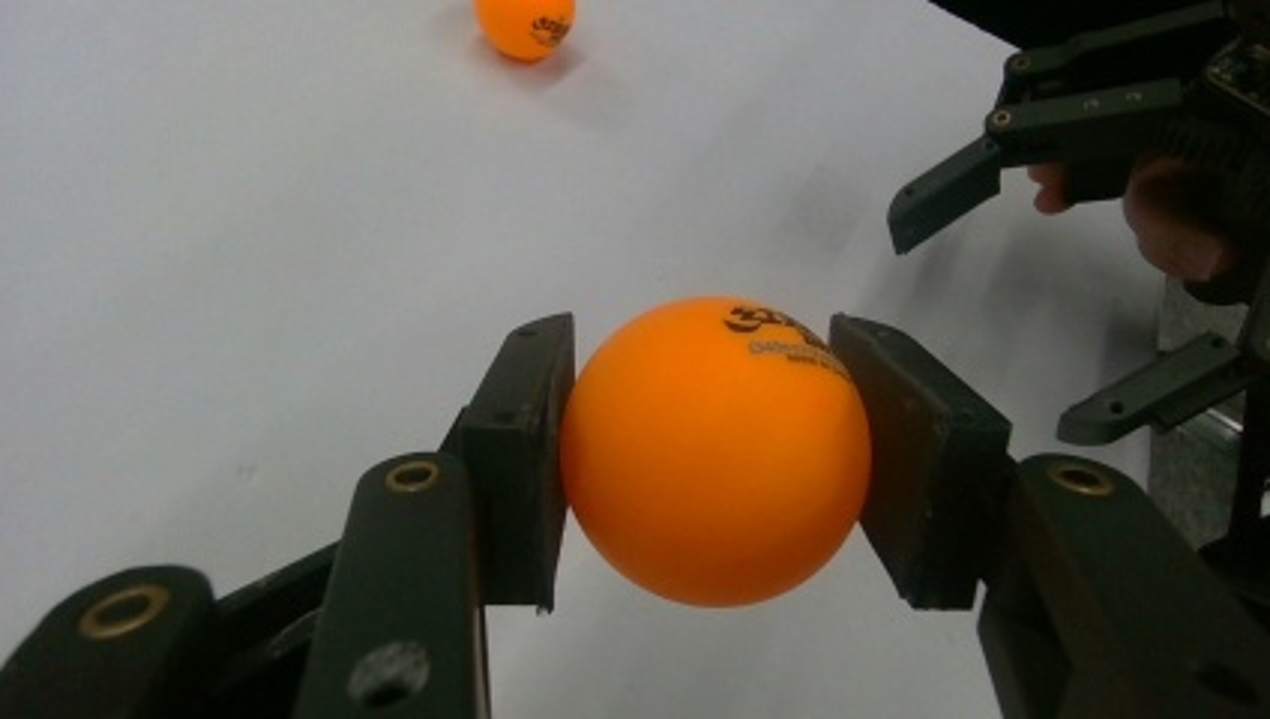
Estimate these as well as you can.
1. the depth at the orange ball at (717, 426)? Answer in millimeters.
Roughly 78 mm from the viewpoint.
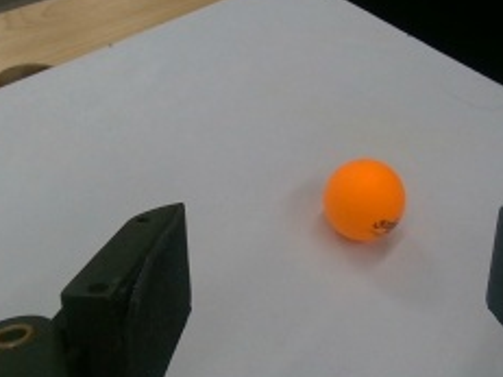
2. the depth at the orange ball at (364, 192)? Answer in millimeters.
Roughly 221 mm from the viewpoint.
